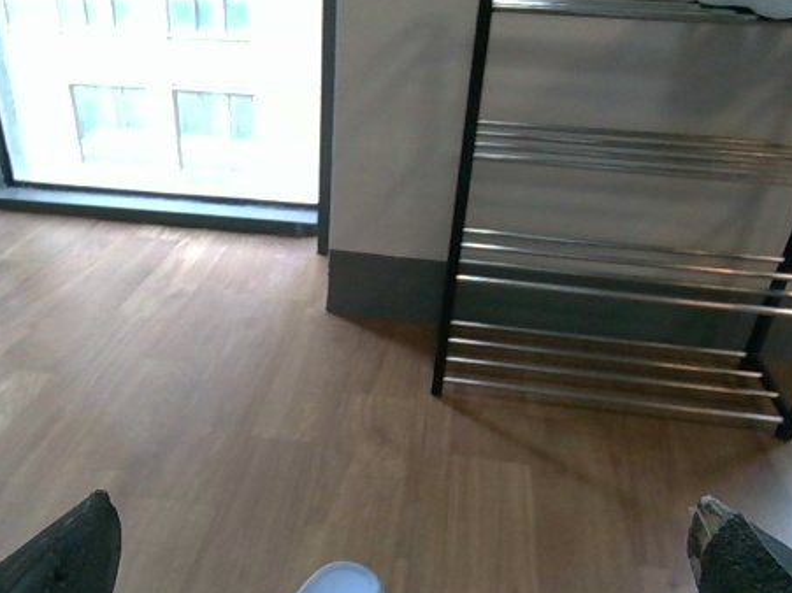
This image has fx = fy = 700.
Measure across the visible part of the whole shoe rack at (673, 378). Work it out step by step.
Physical span ≈ 51.1 cm
Opposite edges: (649, 410), (700, 6)
Apparent span = √((700 − 649)² + (410 − 6)²) = 407 px
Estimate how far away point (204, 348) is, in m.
1.117
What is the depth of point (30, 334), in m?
1.160
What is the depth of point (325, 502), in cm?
81.8
